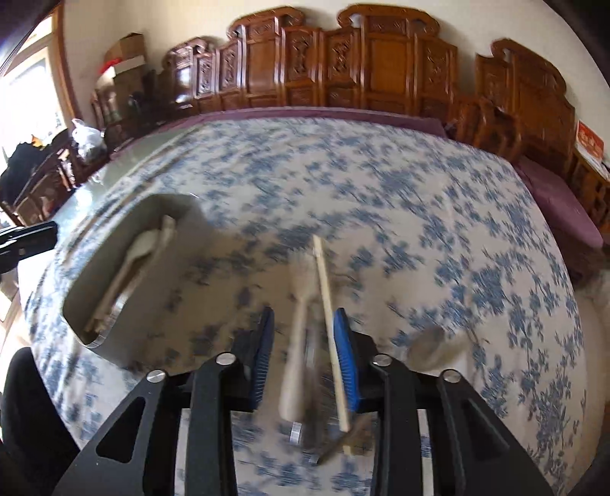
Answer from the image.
- Camera-to-point 178,147 range, in centimeters? Answer in JSON.
- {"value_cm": 54.2}
- Quick check: how far is point 475,247 from point 168,291, in centimeters? Answer in JSON.
- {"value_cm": 35.7}
- checking depth order, point 313,161 or point 287,258 nearer the camera? Answer in JSON.
- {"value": "point 287,258"}
- Tell me how far it is between point 178,147 and point 231,362. Give it in centimeters. Answer in JSON.
- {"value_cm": 66.9}
- Where along the depth axis is point 168,291, counting from the camera, in centimeters? Answer in JSON.
- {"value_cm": 21.5}
- Compute the depth of point 231,362 in camera coordinates. Give it in centimeters. Answer in JSON.
- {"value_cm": 7.3}
